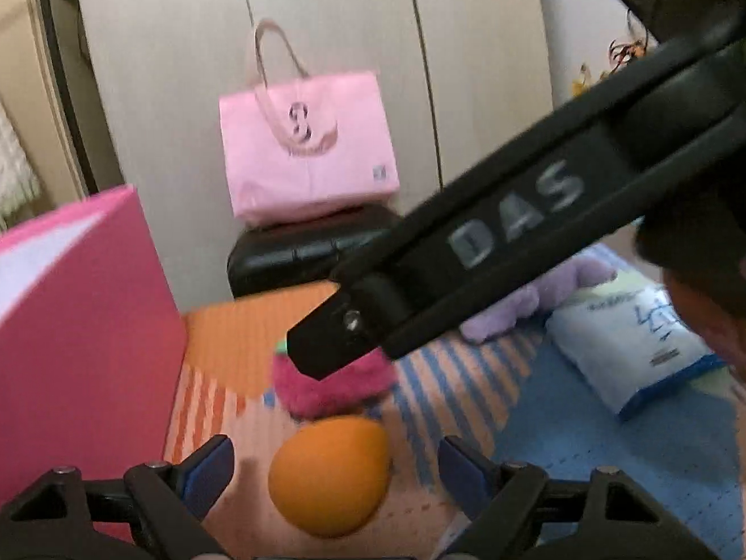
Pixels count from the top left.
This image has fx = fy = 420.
To reach the pink paper bag at (306, 145) in this image, which way should the orange soft ball go vertically? -> up
Hey, can you tell me if the orange soft ball is wider than 2 cm? -> yes
To get to the orange soft ball, which way along the depth axis does the pink paper bag at (306, 145) move, closer to the camera or farther from it? -> closer
